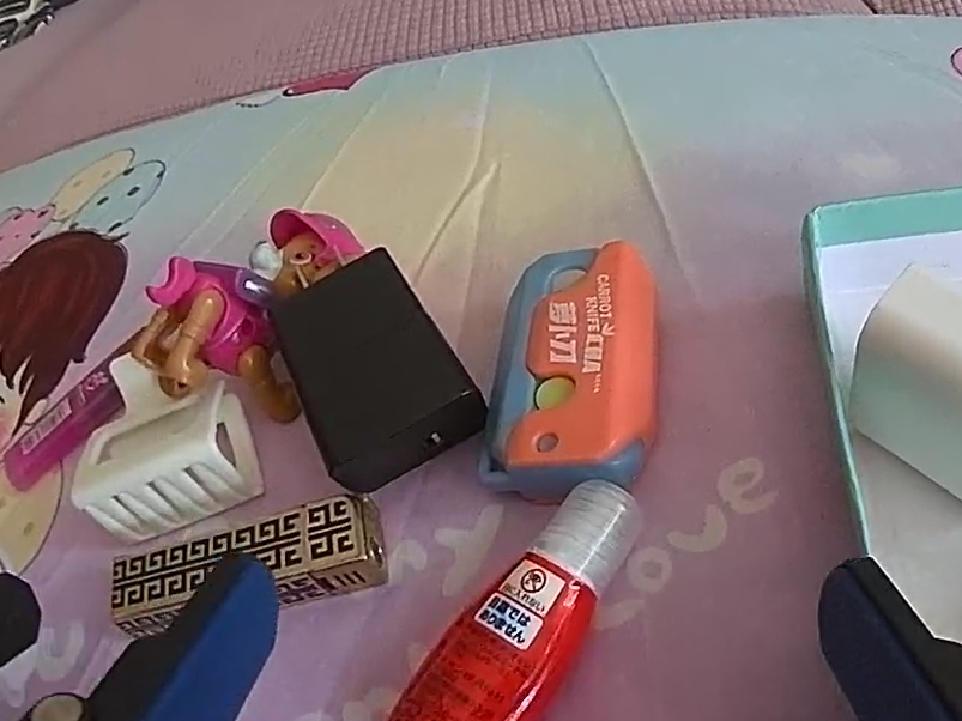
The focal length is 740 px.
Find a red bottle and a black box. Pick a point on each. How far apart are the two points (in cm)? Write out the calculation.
Red bottle: at (498, 659), depth ≈ 14.0 cm
Black box: at (380, 386), depth ≈ 17.7 cm
Gap in the image plane ≈ 6.2 cm
Depth gap = 17.7 - 14.0 = 3.7 cm
Total distance = √(gap in the image plane² + depth gap²) = √(6.2² + 3.7²) = 7.2 cm
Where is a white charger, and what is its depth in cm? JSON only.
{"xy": [961, 410], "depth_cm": 12.6}
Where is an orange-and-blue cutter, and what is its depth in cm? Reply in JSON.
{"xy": [575, 374], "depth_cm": 17.8}
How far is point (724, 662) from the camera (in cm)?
14.4
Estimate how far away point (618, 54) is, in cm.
31.0
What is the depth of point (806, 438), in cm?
17.3
